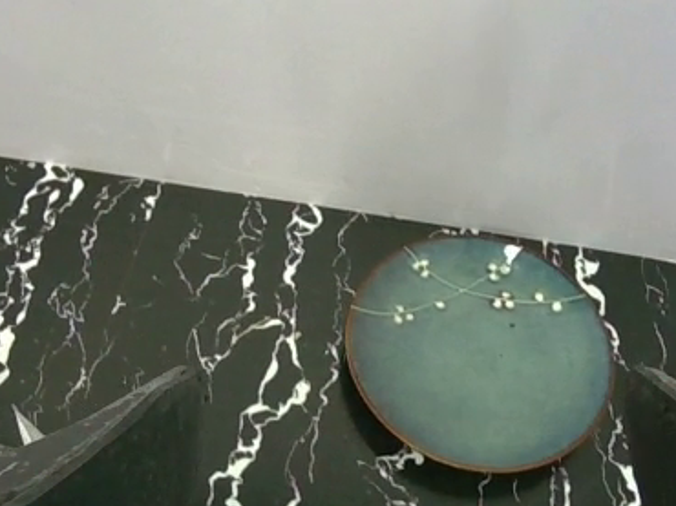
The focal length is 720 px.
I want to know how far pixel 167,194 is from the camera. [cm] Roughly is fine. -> Somewhere near 65 cm.
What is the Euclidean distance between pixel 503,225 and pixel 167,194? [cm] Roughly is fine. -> About 30 cm.
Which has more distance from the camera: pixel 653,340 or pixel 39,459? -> Pixel 653,340 is the more distant one.
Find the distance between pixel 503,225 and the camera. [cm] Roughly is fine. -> I'd estimate 64 cm.
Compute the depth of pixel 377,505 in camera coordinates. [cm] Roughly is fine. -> Somewhere near 49 cm.
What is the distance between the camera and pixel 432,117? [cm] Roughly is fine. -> The camera is 55 cm from pixel 432,117.
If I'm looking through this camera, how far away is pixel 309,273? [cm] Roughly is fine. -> 61 cm from the camera.
